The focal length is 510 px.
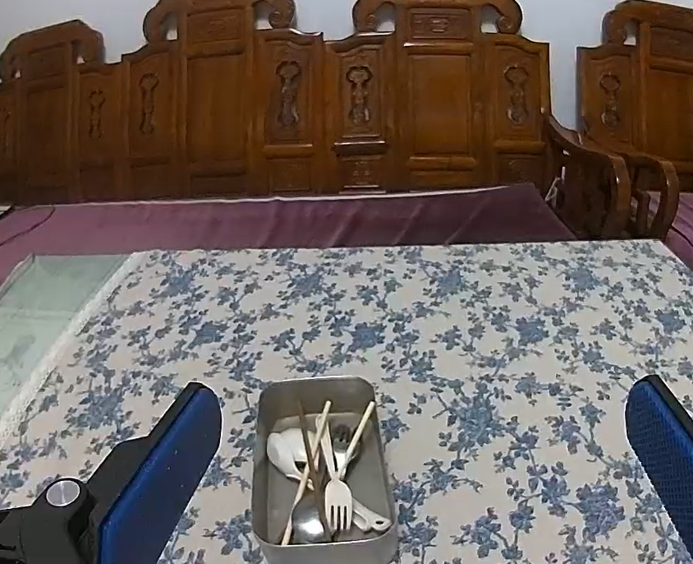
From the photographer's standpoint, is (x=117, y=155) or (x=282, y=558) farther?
(x=117, y=155)

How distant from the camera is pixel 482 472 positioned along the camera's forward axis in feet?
1.566

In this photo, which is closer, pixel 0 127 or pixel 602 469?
pixel 602 469

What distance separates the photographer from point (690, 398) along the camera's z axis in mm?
513

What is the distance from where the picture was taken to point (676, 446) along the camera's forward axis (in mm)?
81

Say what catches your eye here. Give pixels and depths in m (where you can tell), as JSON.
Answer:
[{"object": "rectangular metal tin", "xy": [272, 538]}, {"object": "bare glass strip", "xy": [16, 333]}, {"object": "white fork", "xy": [337, 497], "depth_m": 0.427}, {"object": "blue-flowered tablecloth", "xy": [508, 341], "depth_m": 0.661}, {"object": "carved wooden sofa", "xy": [278, 119], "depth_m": 1.499}]

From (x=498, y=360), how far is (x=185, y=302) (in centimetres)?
49.4

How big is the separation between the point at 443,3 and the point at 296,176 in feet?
2.306

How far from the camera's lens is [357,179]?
59.81 inches

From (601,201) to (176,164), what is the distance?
1.269 metres

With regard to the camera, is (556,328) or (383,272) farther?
(383,272)

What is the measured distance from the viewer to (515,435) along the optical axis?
0.515 meters

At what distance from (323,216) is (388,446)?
0.909 meters

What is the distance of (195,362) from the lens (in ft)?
2.179

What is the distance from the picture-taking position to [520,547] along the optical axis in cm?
39.2

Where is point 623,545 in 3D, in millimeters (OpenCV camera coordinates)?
(242, 251, 368)

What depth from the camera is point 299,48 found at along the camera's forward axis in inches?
56.57

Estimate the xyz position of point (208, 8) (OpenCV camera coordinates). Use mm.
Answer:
(-470, -851, 1406)
